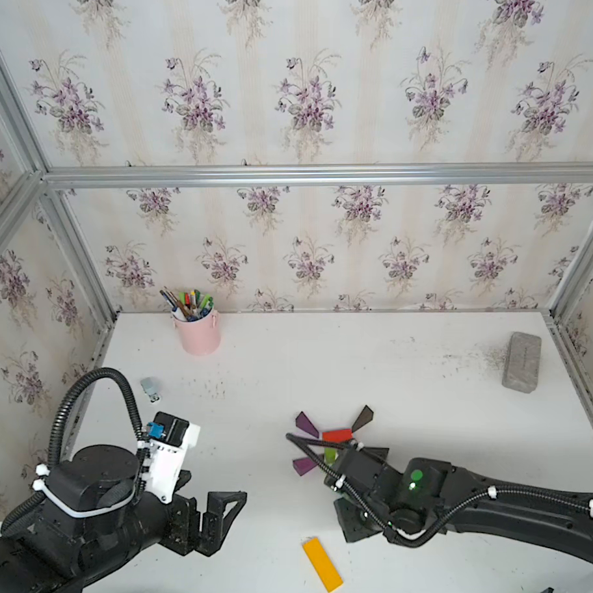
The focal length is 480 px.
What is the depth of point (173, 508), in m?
0.511
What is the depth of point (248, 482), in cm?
94.2
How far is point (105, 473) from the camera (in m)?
0.416
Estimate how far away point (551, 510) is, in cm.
47.7
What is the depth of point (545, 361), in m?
1.138
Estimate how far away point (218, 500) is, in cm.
51.3
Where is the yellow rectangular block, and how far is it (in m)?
(328, 576), 0.820 m
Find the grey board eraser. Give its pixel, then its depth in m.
(523, 355), 1.104 m
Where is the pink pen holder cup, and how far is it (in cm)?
(198, 342), 112.9 cm
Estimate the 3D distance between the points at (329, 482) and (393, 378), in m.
0.536
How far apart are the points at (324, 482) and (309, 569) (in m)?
0.281
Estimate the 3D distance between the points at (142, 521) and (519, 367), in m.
0.880
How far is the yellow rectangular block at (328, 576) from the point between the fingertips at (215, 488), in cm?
32.9
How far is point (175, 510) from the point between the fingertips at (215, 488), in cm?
10.4
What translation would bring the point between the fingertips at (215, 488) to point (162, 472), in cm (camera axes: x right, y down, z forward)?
-3.6, -4.4, -9.6
